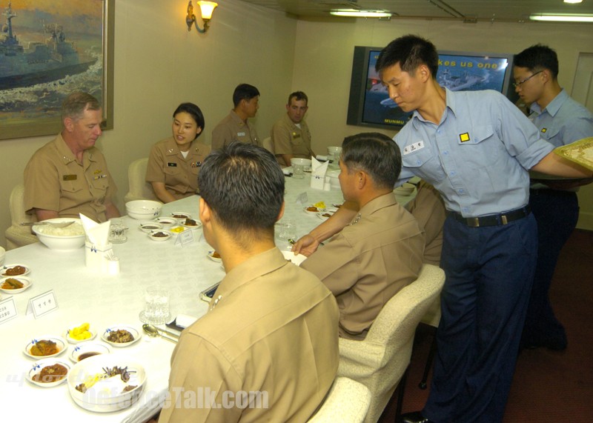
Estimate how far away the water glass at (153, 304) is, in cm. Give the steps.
Edges: (155, 287), (155, 325)
Real size ≈ 13.0 cm
Size in the image = 325 - 287 = 38 px
Focal length ≈ 500 px
Depth = focal length · real size / size in the image = 500 · 13.0 / 38 = 171.1 cm
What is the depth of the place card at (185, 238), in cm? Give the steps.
Edges: (174, 243), (193, 234)
Real size ≈ 10.3 cm
Size in the image = √((193 - 174)² + (243 - 234)²) = 21 px
Depth = focal length · real size / size in the image = 500 · 10.3 / 21 = 245.2 cm
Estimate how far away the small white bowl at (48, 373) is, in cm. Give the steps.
Edges: (26, 374), (68, 373)
Real size ≈ 11.5 cm
Size in the image = √((68 - 26)² + (374 - 373)²) = 42 px
Depth = focal length · real size / size in the image = 500 · 11.5 / 42 = 136.9 cm
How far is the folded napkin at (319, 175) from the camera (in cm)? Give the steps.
Edges: (319, 161), (315, 189)
Real size ≈ 23.1 cm
Size in the image = √((319 - 315)² + (189 - 161)²) = 28 px
Depth = focal length · real size / size in the image = 500 · 23.1 / 28 = 412.5 cm
